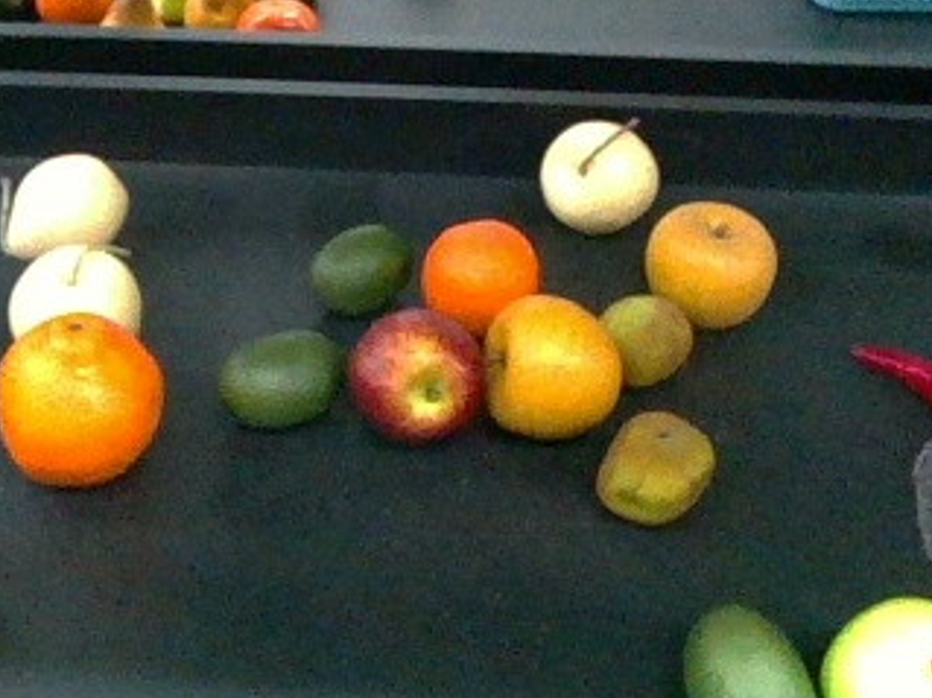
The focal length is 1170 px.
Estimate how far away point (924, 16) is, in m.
1.43
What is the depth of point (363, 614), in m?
0.61
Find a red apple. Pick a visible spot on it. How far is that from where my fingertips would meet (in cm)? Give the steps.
Where the fingertips would meet: pixel (404, 468), depth ≈ 10.0 cm
Red apple: pixel (413, 369), depth ≈ 68.9 cm
Ahead = object depth - fingertip depth = 68.9 - 10.0 = 58.9 cm
Right of the fingertips ≈ 5.1 cm
Down from the fingertips ≈ 7.3 cm
Straight-line distance = √(ahead² + right² + down²) = √(58.9² + 5.1² + 7.3²) = 59.6 cm
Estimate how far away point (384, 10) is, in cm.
147.1
